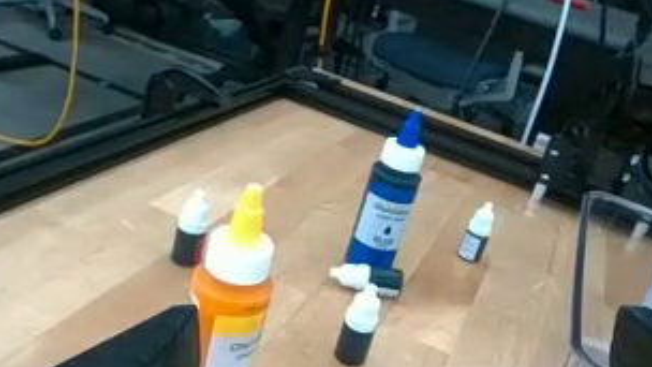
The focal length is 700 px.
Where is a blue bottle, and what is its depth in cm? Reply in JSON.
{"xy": [393, 185], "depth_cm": 44.9}
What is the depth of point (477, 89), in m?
1.207
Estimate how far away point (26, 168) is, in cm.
46.8
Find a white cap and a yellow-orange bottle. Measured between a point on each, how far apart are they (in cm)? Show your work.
White cap: at (365, 312), depth ≈ 39.7 cm
Yellow-orange bottle: at (230, 280), depth ≈ 29.2 cm
Difference in the image plane ≈ 6.8 cm
Depth difference = 39.7 − 29.2 = 10.5 cm
Straight-line distance = √(difference in the image plane² + depth difference²) = √(6.8² + 10.5²) = 12.5 cm
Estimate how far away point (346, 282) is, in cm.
48.1
